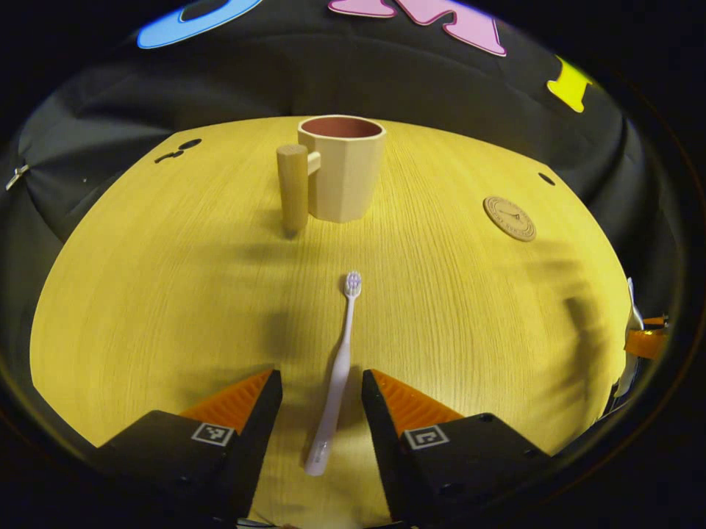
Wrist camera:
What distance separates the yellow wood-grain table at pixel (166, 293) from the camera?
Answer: Approx. 15.6 centimetres
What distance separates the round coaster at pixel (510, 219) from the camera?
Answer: Approx. 26.9 centimetres
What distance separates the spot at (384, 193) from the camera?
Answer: Approx. 26.2 centimetres
